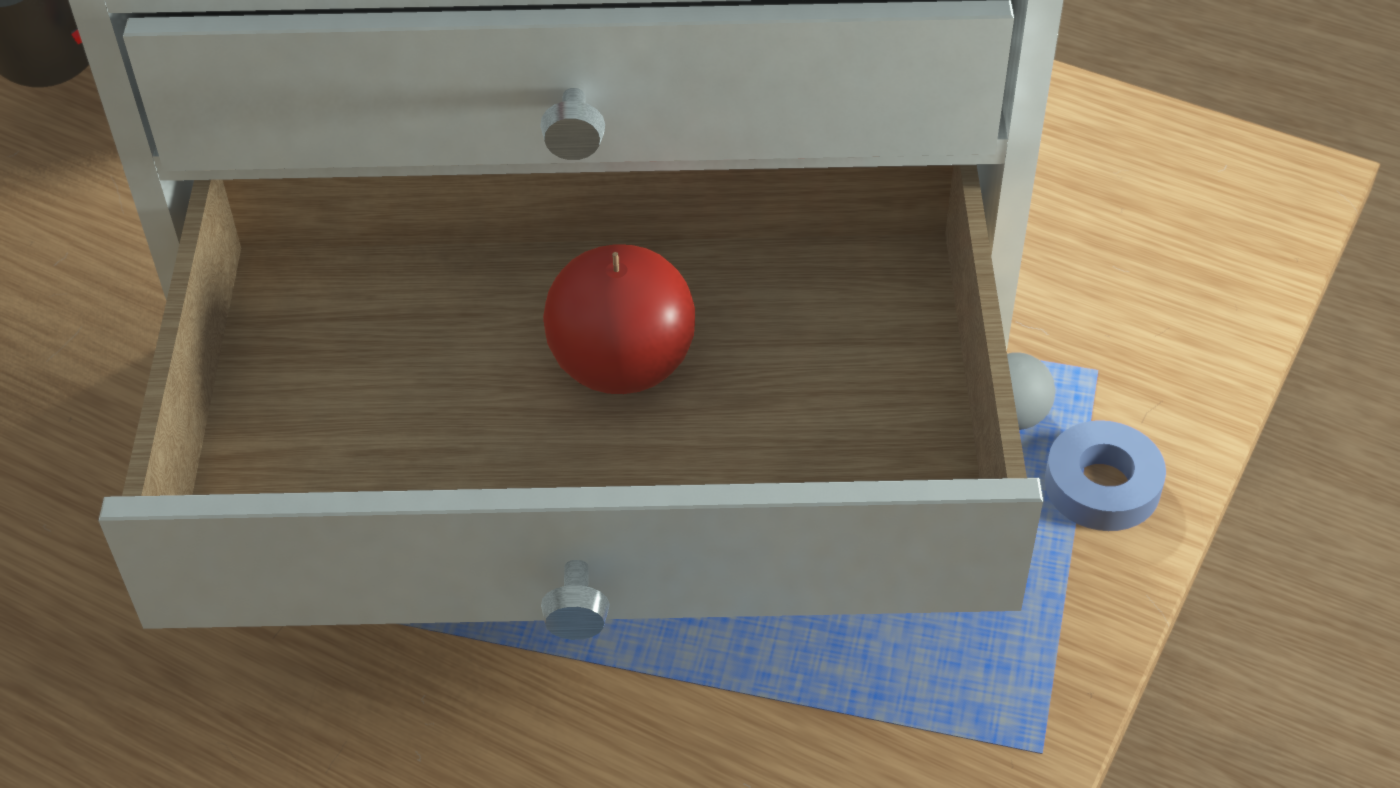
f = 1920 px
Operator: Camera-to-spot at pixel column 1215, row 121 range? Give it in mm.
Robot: 1341 millimeters
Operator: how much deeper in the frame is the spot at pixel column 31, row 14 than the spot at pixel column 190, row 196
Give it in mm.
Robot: 333 millimeters
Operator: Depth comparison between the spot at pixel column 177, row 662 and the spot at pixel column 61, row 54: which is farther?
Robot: the spot at pixel column 61, row 54
